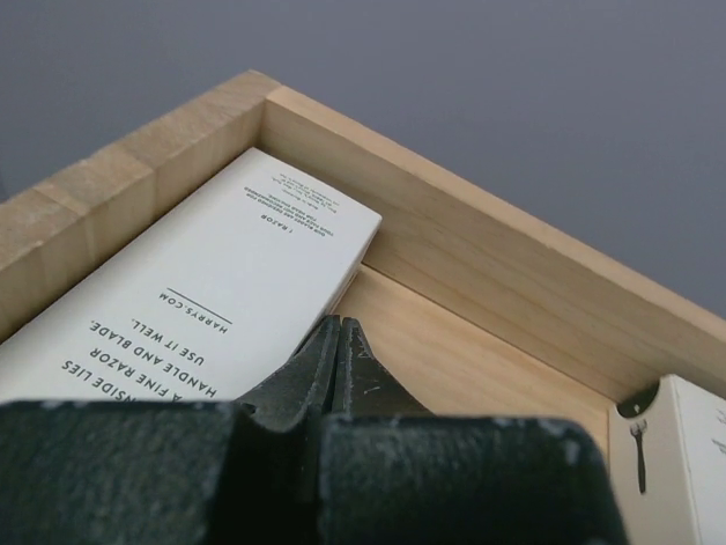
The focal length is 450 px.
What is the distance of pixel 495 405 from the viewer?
171mm

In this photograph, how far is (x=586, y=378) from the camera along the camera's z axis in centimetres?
18.9

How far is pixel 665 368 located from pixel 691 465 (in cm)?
4.1

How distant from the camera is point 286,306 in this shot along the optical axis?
0.13 metres

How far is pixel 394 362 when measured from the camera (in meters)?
0.17

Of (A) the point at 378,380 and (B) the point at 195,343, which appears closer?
(A) the point at 378,380

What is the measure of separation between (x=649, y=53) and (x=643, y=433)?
7.44 inches

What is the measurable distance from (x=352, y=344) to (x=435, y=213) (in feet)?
0.23

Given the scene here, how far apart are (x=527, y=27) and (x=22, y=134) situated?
0.45 metres

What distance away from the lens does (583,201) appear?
291mm

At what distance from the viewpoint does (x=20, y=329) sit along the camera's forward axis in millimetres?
102

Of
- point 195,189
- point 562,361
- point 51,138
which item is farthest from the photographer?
point 51,138

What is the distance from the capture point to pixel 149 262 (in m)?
0.12

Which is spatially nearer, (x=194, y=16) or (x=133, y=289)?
(x=133, y=289)

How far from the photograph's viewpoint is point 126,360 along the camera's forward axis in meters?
0.10

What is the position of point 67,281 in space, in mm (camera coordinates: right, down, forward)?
(-72, 2, 109)

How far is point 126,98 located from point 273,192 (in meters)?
0.28

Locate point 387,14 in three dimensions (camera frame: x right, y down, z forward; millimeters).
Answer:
(14, -148, 259)

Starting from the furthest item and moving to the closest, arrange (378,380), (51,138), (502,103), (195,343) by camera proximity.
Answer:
1. (51,138)
2. (502,103)
3. (195,343)
4. (378,380)

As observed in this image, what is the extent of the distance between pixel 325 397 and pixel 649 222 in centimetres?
28.2

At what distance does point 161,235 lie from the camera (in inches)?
5.08

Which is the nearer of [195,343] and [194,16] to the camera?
[195,343]

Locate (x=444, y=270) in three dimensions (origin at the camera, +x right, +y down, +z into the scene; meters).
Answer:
(0.032, -0.001, 0.181)
